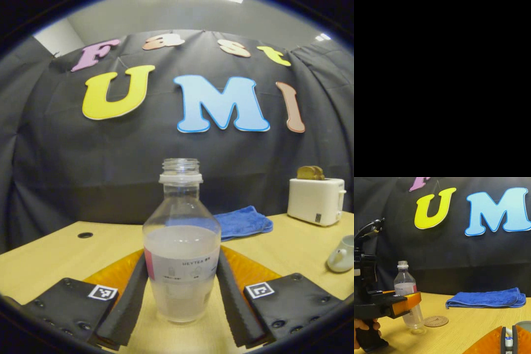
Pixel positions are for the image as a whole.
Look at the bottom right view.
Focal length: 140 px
1. Give the 3D distance separating the round coaster seen at (x=435, y=320) and the spot at pixel (x=522, y=307). (in inches) Number only.
13.5
2. Give the depth of the round coaster seen at (x=435, y=320) relative to the camera. (in inches) Number only.
17.1
3. The spot at pixel (x=478, y=218) is how far from the camera (inches)? Number only.
26.1
4. Not the pixel distance, the real one: how far is the folded blue towel seen at (x=488, y=299) from the spot at pixel (x=492, y=289) (inches)? Number only.
4.5
